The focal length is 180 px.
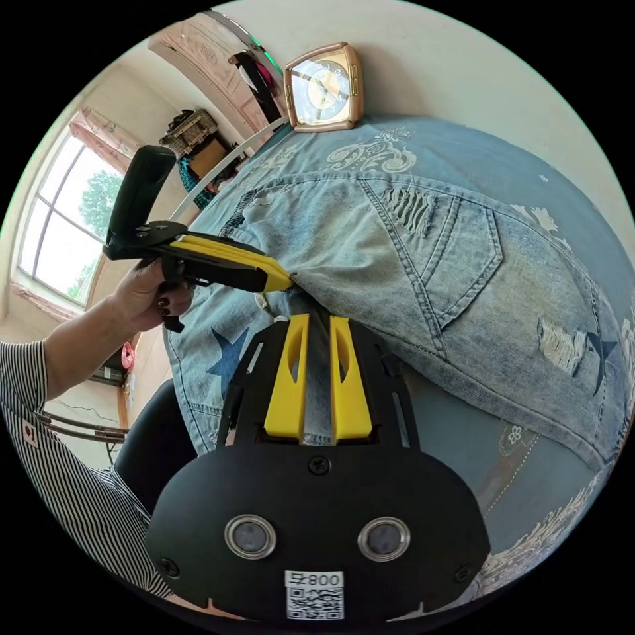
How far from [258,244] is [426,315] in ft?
1.030

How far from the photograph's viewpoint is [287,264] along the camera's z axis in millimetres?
284

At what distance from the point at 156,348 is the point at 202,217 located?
78.82 inches

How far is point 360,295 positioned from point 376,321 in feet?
0.126

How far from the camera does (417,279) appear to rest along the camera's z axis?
0.678 feet

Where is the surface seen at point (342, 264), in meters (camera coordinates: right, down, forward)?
(0.031, -0.080, 0.245)

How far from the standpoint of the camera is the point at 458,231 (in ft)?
0.665

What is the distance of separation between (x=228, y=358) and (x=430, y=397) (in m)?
0.295

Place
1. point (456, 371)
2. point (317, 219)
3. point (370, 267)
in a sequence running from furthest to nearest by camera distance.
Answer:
1. point (317, 219)
2. point (370, 267)
3. point (456, 371)

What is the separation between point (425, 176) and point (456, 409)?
15.44 inches

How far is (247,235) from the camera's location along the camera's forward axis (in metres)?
0.362

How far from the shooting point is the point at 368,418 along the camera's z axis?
0.063 m

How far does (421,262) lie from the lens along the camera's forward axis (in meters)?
0.212

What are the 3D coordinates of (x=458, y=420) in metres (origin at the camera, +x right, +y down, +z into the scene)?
(0.147, 0.104, 0.148)

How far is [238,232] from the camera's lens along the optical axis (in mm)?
387

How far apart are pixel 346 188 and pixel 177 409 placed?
23.57 inches

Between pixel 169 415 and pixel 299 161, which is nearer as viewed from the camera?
pixel 169 415

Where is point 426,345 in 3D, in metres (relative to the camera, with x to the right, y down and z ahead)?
(0.112, 0.024, 0.176)

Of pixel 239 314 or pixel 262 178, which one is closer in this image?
pixel 239 314

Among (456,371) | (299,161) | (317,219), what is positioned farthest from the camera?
(299,161)

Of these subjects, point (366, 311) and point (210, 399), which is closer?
point (366, 311)

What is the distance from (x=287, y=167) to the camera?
18.56 inches

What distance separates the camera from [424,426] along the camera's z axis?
0.525 ft
